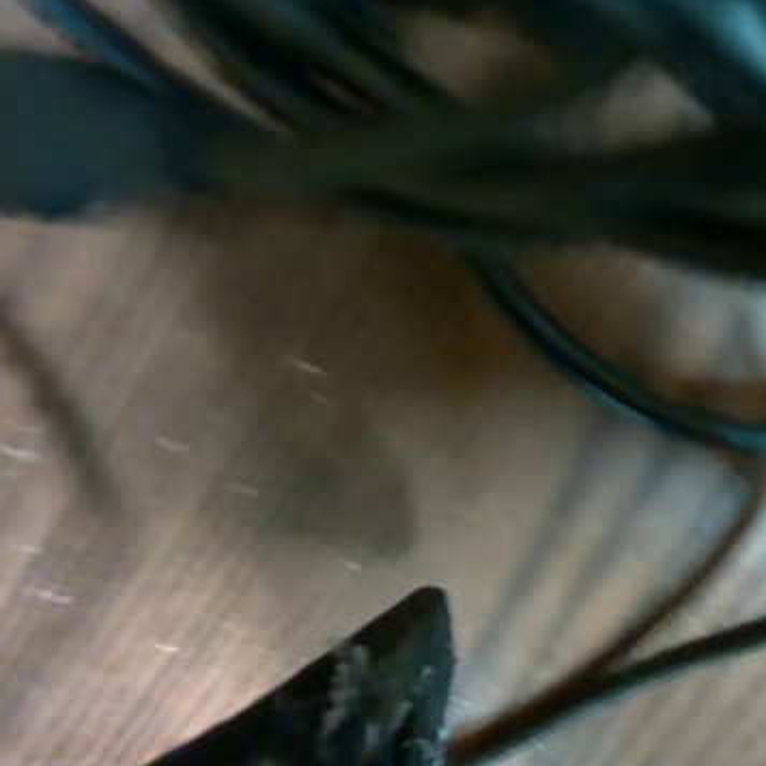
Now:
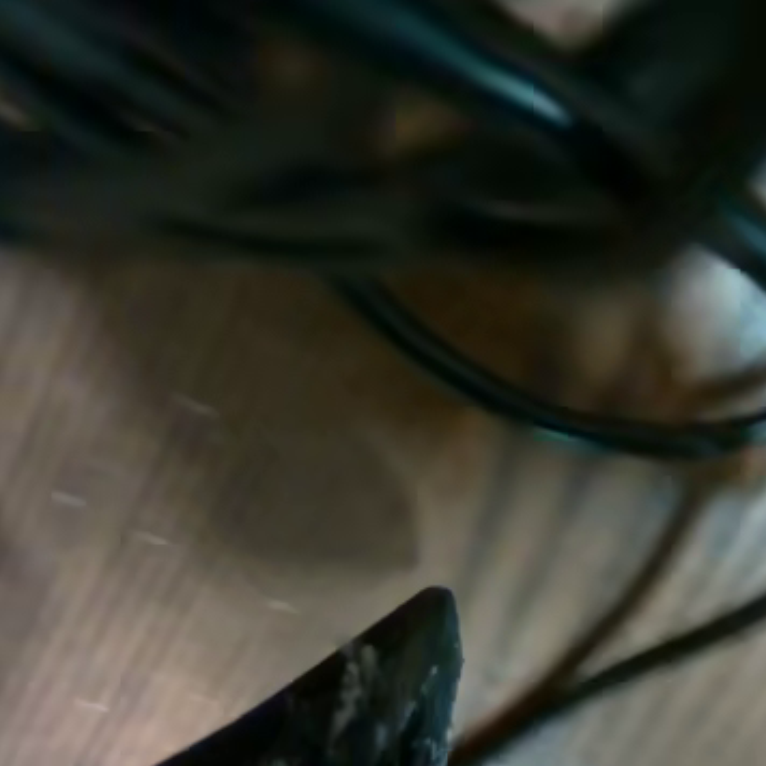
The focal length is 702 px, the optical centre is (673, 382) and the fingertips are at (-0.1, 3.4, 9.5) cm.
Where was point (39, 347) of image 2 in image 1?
[167, 298]
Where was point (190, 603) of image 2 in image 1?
[268, 557]
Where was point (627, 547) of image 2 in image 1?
[691, 537]
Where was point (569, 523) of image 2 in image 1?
[641, 508]
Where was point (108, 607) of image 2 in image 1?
[192, 554]
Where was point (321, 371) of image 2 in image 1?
[430, 341]
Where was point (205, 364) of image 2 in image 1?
[320, 327]
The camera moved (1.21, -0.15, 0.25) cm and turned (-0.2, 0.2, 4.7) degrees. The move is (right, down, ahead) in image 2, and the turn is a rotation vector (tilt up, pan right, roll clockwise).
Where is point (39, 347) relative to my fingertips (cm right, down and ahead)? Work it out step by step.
In image 1: (167, 298)
Lens distortion: small
Without the rotation = (167, 298) rotated by (0.2, -0.2, -4.7) degrees = (158, 337)
Parallax in x = 158 - 39 = 119 px
Pixels from centre = 158 - 673 = -515 px
Depth = (focal length × move right - pixels from centre × move ahead) / parallax = (702 × 1.21 - (-515) × 0.25) / 119 = (849.42 - (-128.75)) / 119 = 978.17 / 119 = 8.2 cm
Right of the camera = (x - centre x) × depth / focal length = (39 - 673) × 8.2 / 702 = -7.4 cm
Down from the camera = (y - centre y) × depth / focal length = (347 - 382) × 8.2 / 702 = -0.4 cm
Offset = (right, down, depth) - fingertips = (-7.4, -0.4, 8.2) - (-0.1, 3.4, 9.5) = (-7.3, -3.8, -1.3) cm
Between the fingers? no
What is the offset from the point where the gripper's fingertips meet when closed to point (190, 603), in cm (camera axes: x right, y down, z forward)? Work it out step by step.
In image 1: (268, 557)
Lens distortion: small
Without the rotation = (268, 557) rotated by (0.2, -0.2, -4.7) degrees = (281, 587)
Parallax in x = 281 - 190 = 91 px
Pixels from centre = 281 - 673 = -392 px
Depth = (focal length × move right - pixels from centre × move ahead) / parallax = (702 × 1.21 - (-392) × 0.25) / 91 = (849.42 - (-98)) / 91 = 947.42 / 91 = 10.4 cm
Right of the camera = (x - centre x) × depth / focal length = (190 - 673) × 10.4 / 702 = -7.2 cm
Down from the camera = (y - centre y) × depth / focal length = (603 - 382) × 10.4 / 702 = 3.3 cm
Offset = (right, down, depth) - fingertips = (-7.2, 3.3, 10.4) - (-0.1, 3.4, 9.5) = (-7.1, -0.1, 0.9) cm
Between the fingers? no
